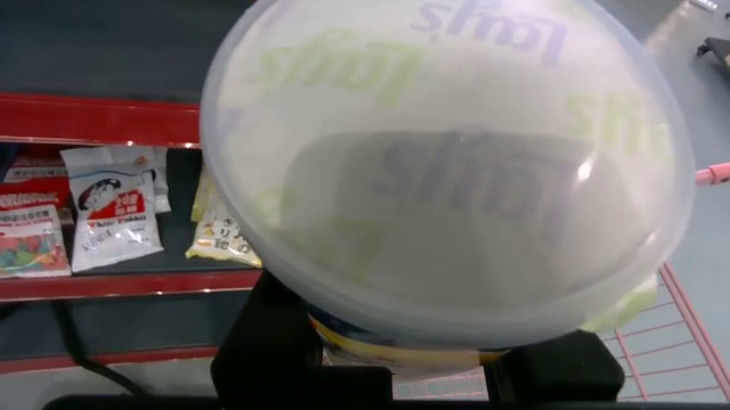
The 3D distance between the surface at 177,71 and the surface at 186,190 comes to 43.5 centimetres.
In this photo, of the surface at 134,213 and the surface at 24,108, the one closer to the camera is the surface at 24,108.
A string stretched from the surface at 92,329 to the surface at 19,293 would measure 36.9 centimetres.
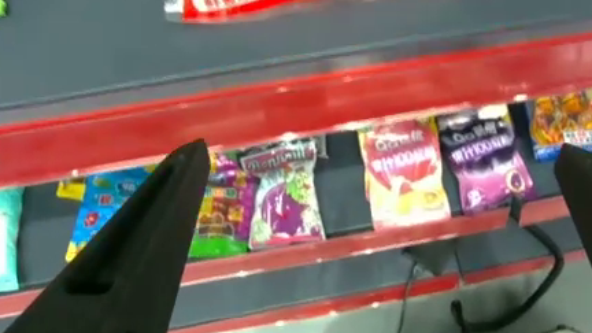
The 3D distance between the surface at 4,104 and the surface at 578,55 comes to 32.5 centimetres.
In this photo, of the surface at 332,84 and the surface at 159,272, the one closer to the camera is the surface at 159,272.
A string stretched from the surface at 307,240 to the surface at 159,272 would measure 53.7 centimetres.
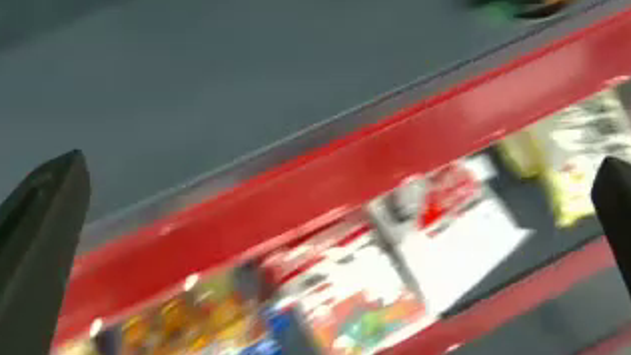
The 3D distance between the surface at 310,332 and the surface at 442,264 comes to 15.9 centimetres.
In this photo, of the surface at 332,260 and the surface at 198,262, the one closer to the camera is the surface at 198,262.
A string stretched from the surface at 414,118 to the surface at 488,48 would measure 5.1 centimetres.
